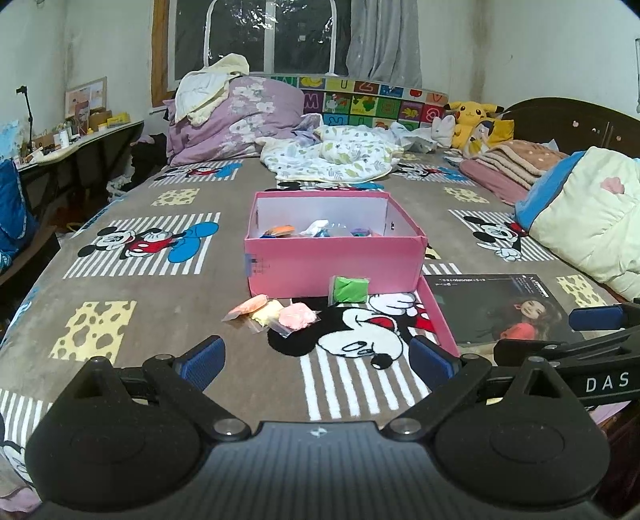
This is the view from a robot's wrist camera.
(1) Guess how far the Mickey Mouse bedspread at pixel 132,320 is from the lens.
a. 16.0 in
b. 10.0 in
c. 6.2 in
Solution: a
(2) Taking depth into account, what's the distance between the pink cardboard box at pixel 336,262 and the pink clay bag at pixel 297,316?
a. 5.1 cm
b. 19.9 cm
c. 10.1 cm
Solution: c
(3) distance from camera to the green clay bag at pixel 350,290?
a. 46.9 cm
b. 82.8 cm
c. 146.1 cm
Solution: a
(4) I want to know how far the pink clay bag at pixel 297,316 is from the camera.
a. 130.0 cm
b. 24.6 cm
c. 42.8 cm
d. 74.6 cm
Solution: c
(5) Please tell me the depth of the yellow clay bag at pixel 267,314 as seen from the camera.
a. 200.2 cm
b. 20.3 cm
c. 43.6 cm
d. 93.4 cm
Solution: c
